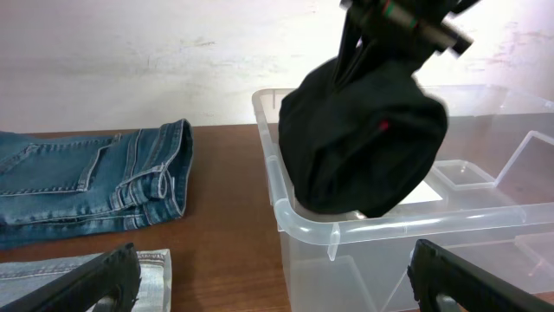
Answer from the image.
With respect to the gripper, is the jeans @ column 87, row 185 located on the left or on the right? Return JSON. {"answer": "left"}
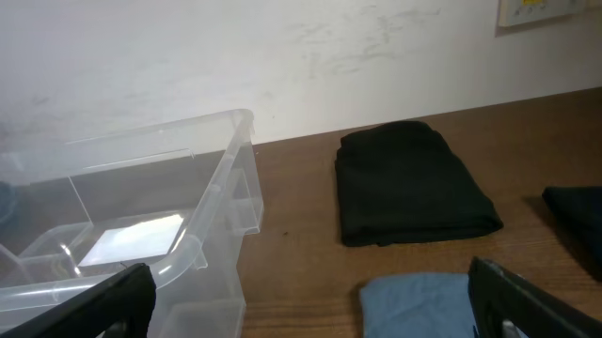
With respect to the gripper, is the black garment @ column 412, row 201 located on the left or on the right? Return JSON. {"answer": "right"}
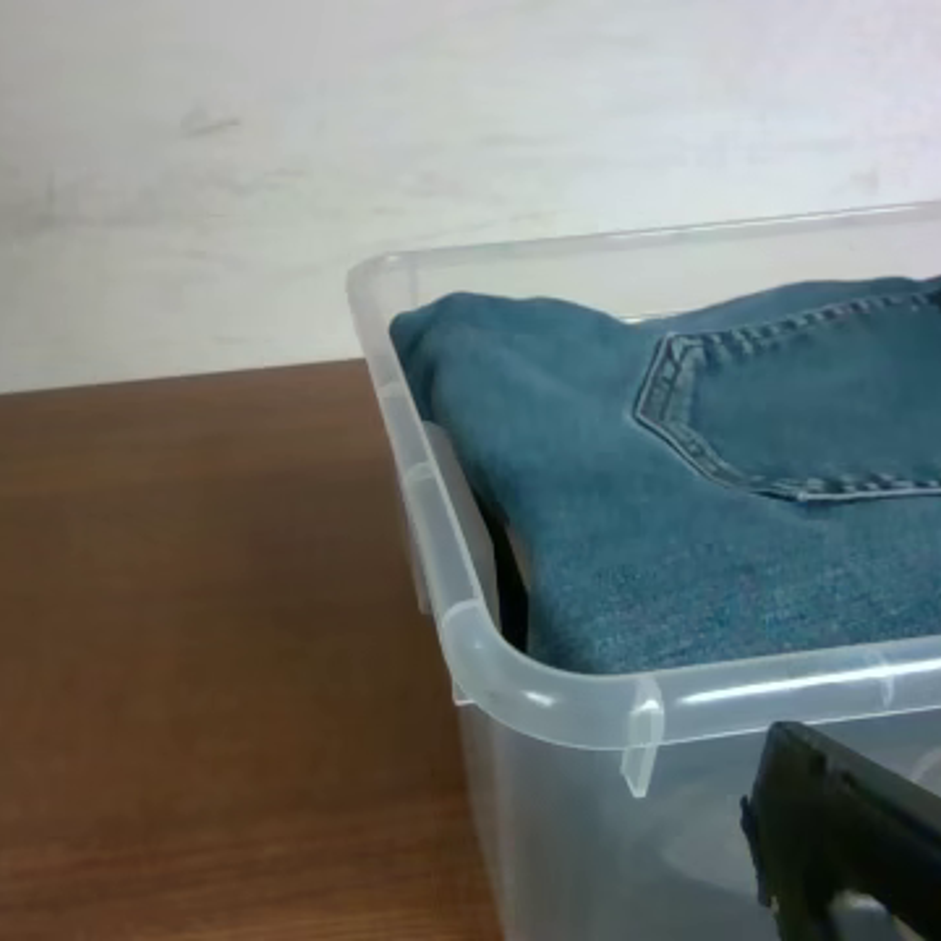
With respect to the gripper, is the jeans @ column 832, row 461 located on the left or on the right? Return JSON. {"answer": "right"}
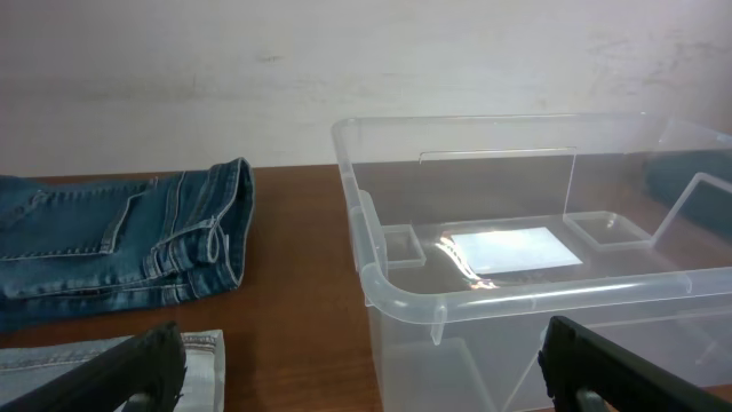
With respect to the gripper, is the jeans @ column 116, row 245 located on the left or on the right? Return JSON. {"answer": "left"}
